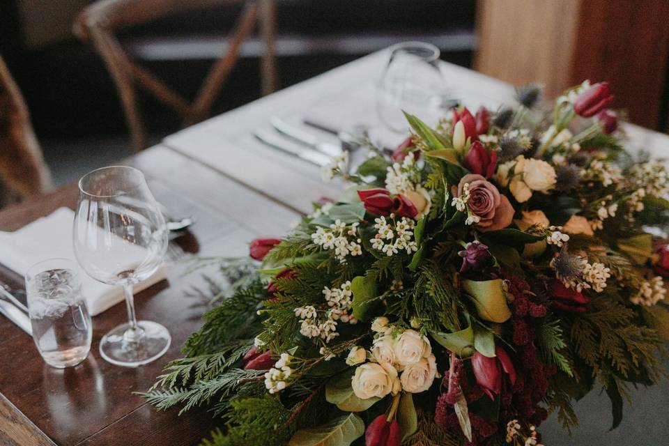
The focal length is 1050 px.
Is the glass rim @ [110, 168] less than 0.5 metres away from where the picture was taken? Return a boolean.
false

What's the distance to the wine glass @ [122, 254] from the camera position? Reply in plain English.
The distance between the lens and the wine glass @ [122, 254] is 1.059 metres.

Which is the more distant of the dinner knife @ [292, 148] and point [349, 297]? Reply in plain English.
Of the dinner knife @ [292, 148] and point [349, 297], the one farther from the camera is the dinner knife @ [292, 148].

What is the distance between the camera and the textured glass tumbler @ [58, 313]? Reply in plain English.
From the viewpoint of this photo, the textured glass tumbler @ [58, 313] is 1.089 metres away.

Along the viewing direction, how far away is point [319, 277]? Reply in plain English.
Point [319, 277] has a depth from the camera of 1.068 metres.

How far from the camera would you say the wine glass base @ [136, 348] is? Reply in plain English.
From the lens, the wine glass base @ [136, 348] is about 1.127 metres away.

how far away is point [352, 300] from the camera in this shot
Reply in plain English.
The distance between the lens and point [352, 300] is 1.053 metres.

